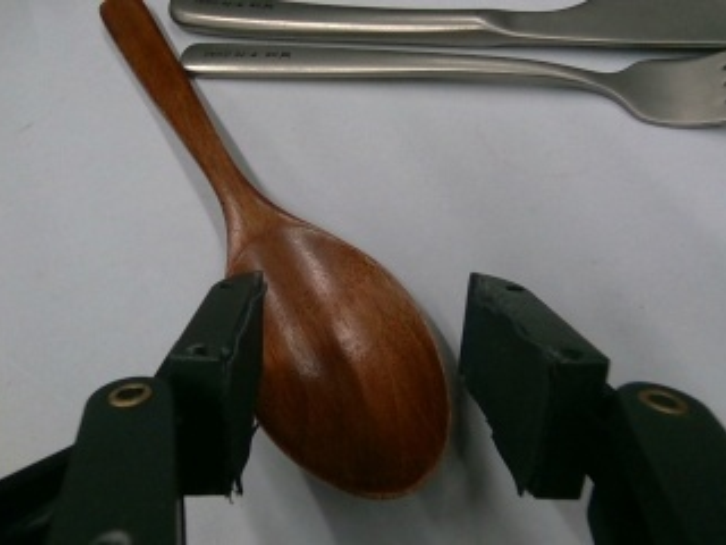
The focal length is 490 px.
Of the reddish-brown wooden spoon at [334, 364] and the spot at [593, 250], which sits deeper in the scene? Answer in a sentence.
Comparing the reddish-brown wooden spoon at [334, 364] with the spot at [593, 250], the object at greater depth is the spot at [593, 250].
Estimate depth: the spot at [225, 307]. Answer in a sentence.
Along the camera's viewing axis, the spot at [225, 307] is 8.1 cm out.
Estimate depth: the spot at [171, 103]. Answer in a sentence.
The z-distance from the camera to the spot at [171, 103] is 14.7 cm.
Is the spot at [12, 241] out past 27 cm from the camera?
No.
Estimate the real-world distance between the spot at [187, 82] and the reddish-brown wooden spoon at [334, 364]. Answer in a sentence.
The estimated distance from the reddish-brown wooden spoon at [334, 364] to the spot at [187, 82] is 11.0 cm.
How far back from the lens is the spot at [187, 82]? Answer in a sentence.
The photo places the spot at [187, 82] at a depth of 15.1 cm.
